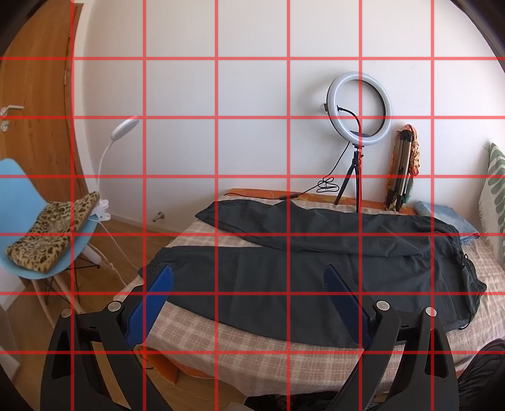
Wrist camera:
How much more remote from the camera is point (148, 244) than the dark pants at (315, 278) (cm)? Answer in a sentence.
Seen from the camera, point (148, 244) lies further off than the dark pants at (315, 278) by about 71.0cm.
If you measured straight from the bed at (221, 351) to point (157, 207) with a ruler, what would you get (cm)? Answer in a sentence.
The direct distance between the bed at (221, 351) and point (157, 207) works out to 99.8cm.
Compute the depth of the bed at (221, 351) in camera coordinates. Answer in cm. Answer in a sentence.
Relative to the camera, the bed at (221, 351) sits at a depth of 23.7cm.
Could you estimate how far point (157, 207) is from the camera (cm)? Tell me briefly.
The estimated depth of point (157, 207) from the camera is 106.6cm.
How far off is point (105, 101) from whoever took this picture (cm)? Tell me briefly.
Point (105, 101) sits 83.3cm from the camera.
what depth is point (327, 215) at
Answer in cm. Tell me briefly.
Point (327, 215) lies at roughly 53.7cm from the camera.
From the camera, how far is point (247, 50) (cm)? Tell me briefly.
Along the camera's viewing axis, point (247, 50) is 53.4cm out.
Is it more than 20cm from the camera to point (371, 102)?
Yes.
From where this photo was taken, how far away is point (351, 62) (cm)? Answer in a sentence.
Judging by eye, point (351, 62) is 44.7cm from the camera.
